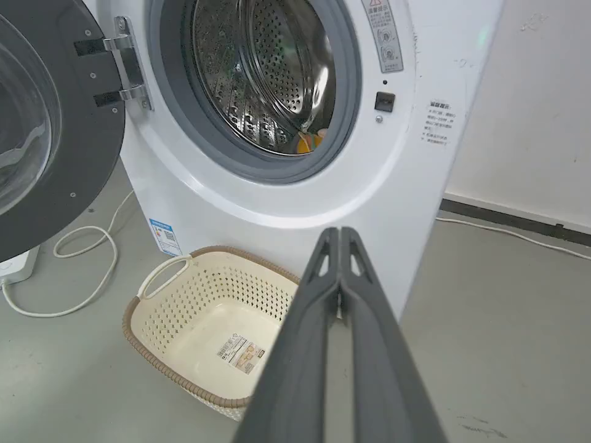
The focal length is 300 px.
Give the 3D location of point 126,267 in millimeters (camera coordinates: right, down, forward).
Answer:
(-431, 119, 821)

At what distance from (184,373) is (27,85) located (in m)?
0.51

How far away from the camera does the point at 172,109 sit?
52.5 centimetres

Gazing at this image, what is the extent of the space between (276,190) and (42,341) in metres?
0.60

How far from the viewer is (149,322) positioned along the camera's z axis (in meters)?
0.57

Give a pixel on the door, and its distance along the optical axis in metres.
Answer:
[20, 136], 0.401 metres

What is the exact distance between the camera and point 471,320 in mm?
643

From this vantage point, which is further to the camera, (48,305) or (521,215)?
(521,215)

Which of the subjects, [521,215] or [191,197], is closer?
[191,197]

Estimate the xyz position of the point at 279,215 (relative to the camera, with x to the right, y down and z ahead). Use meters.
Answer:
(-0.028, -0.012, 0.550)

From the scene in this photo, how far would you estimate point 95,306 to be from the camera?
2.387 ft

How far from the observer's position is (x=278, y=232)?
0.56 m

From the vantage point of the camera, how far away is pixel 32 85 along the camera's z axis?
40.0cm

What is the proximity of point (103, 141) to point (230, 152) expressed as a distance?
197mm

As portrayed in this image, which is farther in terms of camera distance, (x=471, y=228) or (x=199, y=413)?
(x=471, y=228)

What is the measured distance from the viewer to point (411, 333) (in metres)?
0.63

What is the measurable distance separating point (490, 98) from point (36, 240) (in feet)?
3.26

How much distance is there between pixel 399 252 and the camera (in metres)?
0.45

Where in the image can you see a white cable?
(114, 257)
